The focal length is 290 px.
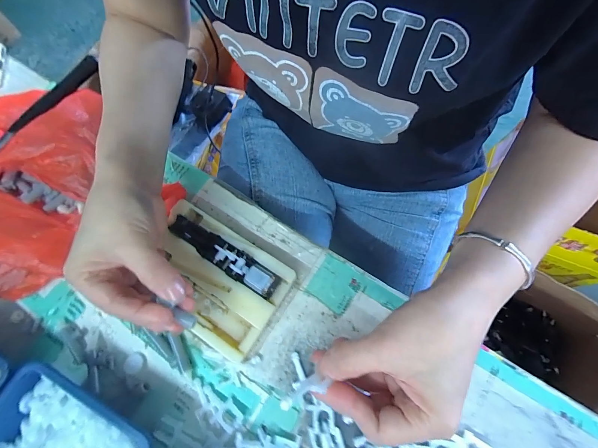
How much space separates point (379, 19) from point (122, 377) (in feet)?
1.098

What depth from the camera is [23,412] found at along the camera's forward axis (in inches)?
8.76

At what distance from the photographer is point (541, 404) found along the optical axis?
9.01 inches

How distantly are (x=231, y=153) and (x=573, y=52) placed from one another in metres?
0.333

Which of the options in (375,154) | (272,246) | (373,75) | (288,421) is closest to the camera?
(373,75)

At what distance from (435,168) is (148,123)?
1.016 ft

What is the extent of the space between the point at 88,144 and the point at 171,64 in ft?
0.399

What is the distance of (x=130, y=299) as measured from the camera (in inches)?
7.92

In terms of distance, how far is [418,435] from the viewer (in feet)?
0.521

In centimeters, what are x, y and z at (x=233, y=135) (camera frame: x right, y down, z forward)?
(-9.0, -12.2, 40.4)

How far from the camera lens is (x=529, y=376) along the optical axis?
235mm

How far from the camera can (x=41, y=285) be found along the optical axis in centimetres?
28.9

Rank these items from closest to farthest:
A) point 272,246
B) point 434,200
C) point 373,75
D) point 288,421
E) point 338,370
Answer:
point 338,370
point 373,75
point 288,421
point 272,246
point 434,200

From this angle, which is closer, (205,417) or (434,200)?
(205,417)

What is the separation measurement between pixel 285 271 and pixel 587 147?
0.243 meters

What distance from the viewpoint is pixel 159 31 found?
298mm

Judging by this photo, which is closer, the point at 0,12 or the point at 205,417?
the point at 205,417

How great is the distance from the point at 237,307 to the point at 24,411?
0.564 feet

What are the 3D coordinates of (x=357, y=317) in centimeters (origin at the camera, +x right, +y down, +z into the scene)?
(5.2, 8.3, 26.0)

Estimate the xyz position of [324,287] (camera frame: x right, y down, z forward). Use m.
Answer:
(0.024, 0.058, 0.271)

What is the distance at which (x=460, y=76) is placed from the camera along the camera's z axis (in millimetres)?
179

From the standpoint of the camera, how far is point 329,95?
0.231 metres
